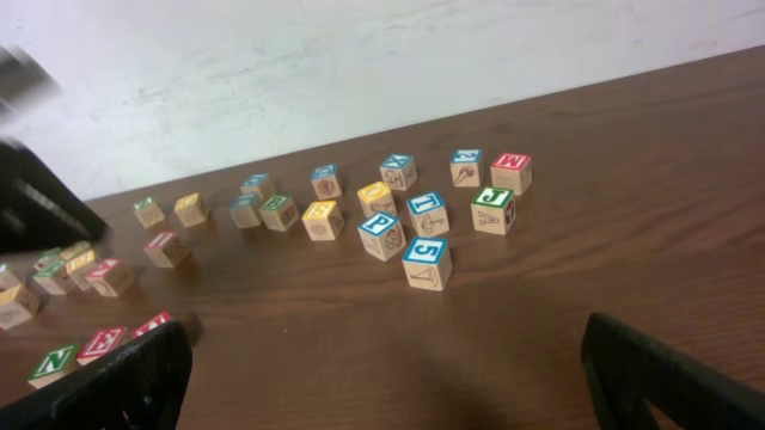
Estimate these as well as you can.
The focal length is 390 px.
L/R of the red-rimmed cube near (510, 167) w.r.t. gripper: right
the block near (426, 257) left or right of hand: right
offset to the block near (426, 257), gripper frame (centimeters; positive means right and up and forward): [3.6, -8.6, 18.9]
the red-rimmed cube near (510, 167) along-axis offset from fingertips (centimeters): 29.0
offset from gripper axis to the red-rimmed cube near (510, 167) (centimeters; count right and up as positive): [12.6, -4.5]
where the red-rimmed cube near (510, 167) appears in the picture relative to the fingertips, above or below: above
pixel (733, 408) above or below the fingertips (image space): below
